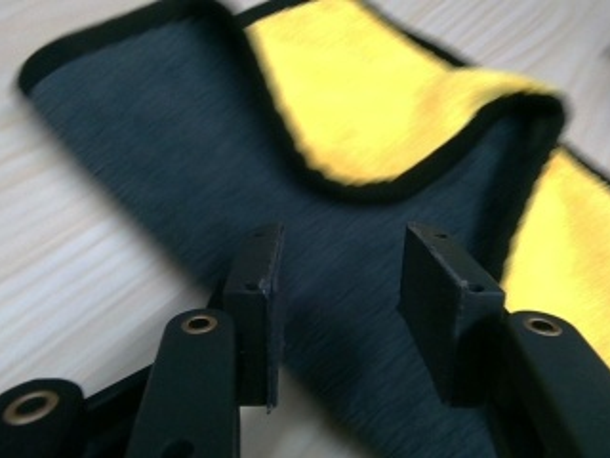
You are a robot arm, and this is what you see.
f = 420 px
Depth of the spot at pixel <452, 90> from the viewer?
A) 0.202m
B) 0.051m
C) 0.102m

A)

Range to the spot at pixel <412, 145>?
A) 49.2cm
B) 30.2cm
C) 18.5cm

C)

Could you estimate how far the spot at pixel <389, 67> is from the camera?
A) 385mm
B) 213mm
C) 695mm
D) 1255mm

B)

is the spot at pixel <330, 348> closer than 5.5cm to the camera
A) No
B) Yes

A)

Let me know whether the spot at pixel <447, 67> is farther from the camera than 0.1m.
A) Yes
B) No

A)

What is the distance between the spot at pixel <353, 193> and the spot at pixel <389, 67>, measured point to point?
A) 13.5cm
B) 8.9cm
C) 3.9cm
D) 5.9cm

B)

